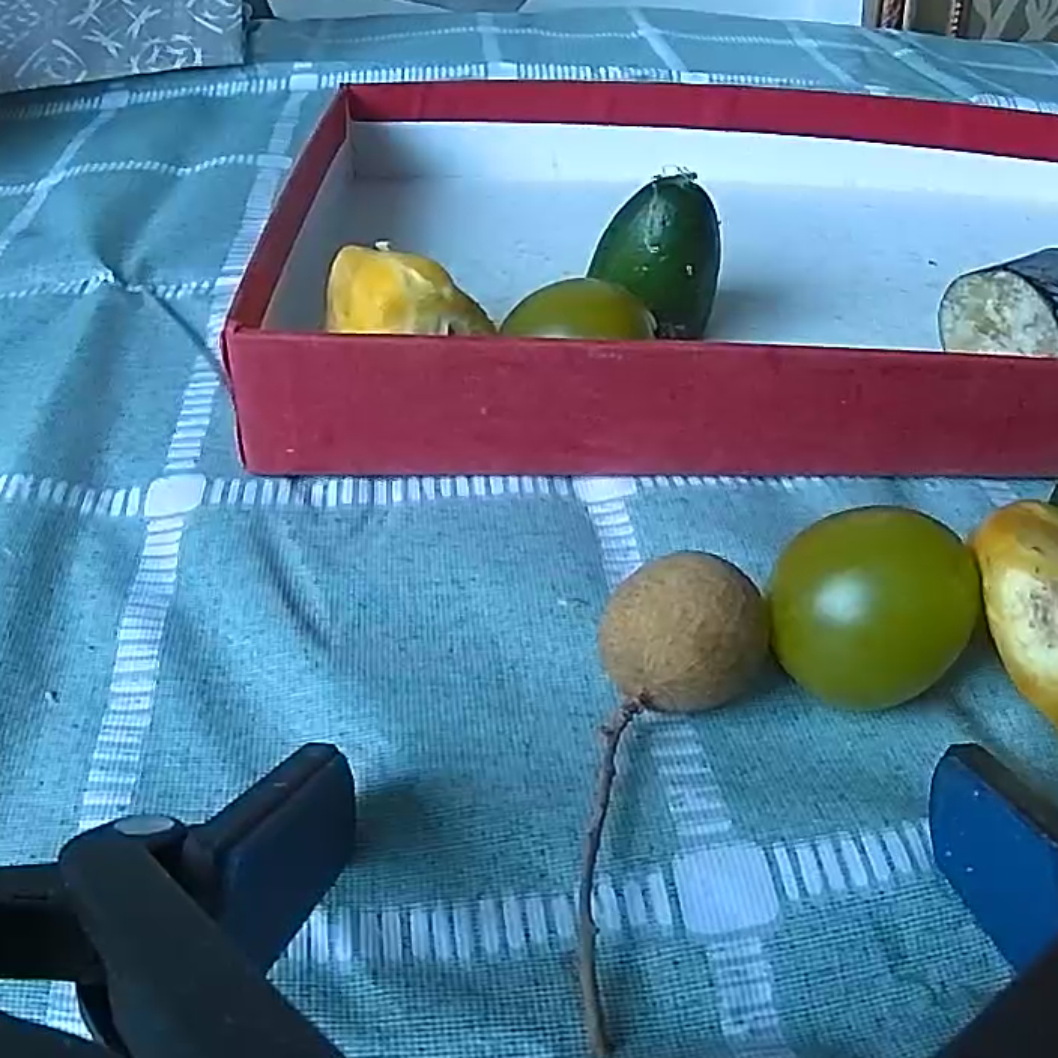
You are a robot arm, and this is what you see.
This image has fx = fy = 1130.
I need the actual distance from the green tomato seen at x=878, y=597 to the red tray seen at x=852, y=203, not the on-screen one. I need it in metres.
0.236 metres.
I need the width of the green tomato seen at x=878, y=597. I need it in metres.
0.034 metres.
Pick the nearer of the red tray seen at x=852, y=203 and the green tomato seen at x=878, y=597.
The green tomato.
